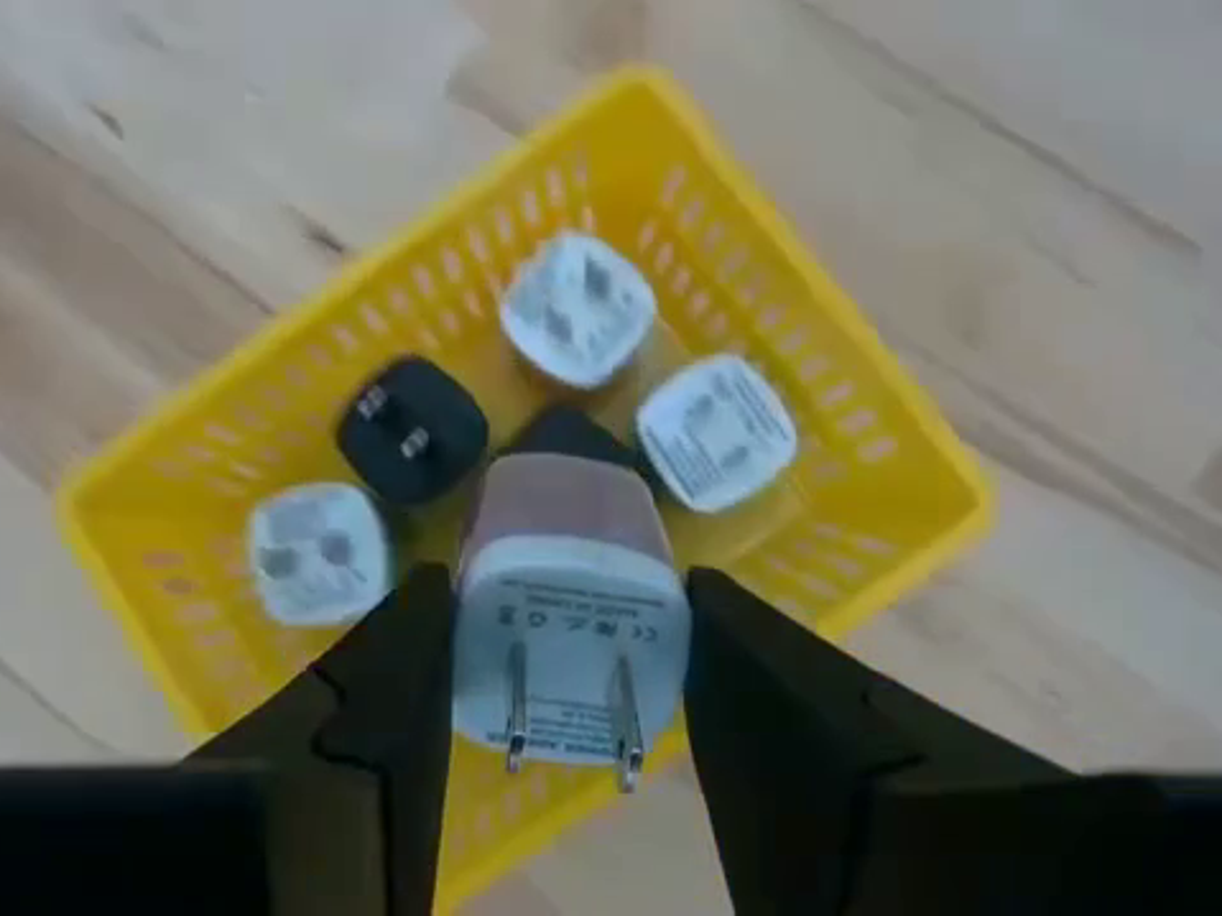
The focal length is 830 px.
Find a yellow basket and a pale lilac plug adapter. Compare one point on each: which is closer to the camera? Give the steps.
Yellow basket: pixel (207, 623), depth: about 17.7 cm
Pale lilac plug adapter: pixel (562, 623), depth: about 9.3 cm
Comparison: 9.3 < 17.7
Closer: pale lilac plug adapter
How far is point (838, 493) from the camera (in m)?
0.189
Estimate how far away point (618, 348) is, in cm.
18.2
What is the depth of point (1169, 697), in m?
0.198
